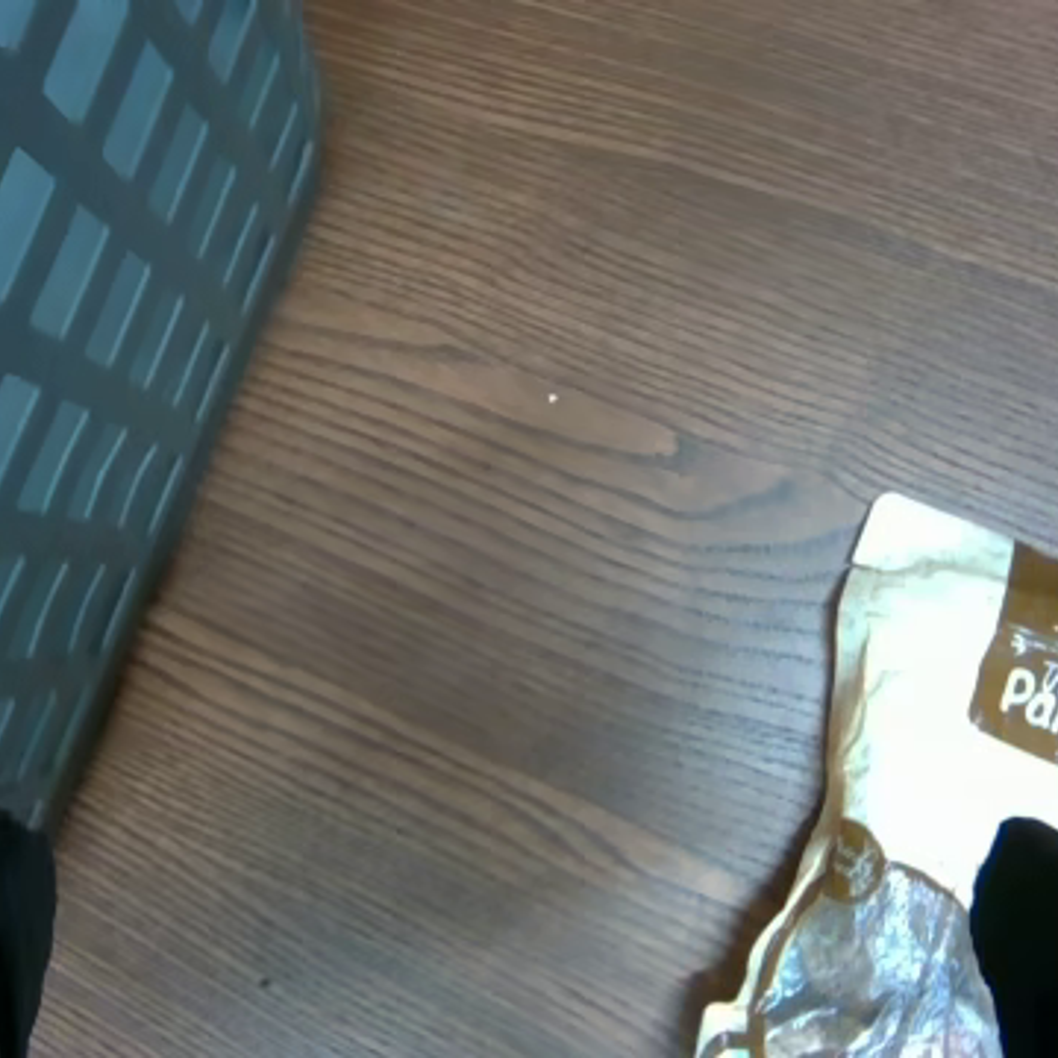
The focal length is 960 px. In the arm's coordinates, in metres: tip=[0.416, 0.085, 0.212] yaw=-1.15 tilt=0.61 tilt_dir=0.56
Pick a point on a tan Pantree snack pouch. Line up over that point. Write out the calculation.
Tan Pantree snack pouch: at (1056, 695)
Where the gripper would land: (552, 733)
Error right in the picture ≈ 0.146 m
Error up in the picture ≈ 0.015 m
Picture right, in the arm's axes = (cos(yaw), sin(yaw)) = (cos(-1.15), sin(-1.15)) = (0.408, -0.913)
Picture up, in the arm's axes = (-sin(yaw), cos(yaw)) = (0.913, 0.408)
Move = error right × picture right + error up × picture up = 0.146 × (0.408, -0.913) + 0.015 × (0.913, 0.408) = (0.073, -0.127) m
Target = tip + move = (0.416, 0.085) + (0.073, -0.127) = (0.489, -0.042) m
Length of the move = √(0.073² + (-0.127)²) = 0.146 m
Lined up already (within 0.02 m)? 0.146 ≥ 0.02, so no
